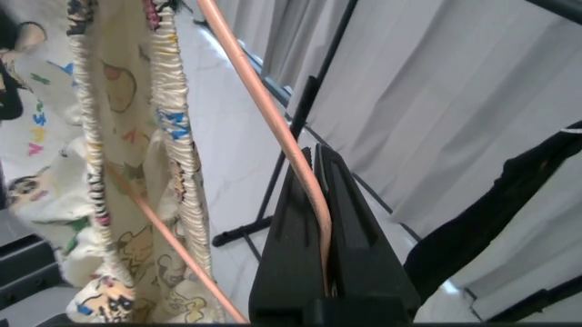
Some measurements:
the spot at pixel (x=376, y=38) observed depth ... 1.5m
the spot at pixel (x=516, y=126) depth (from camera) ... 1.2m
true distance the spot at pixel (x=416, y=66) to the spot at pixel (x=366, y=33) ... 0.3m
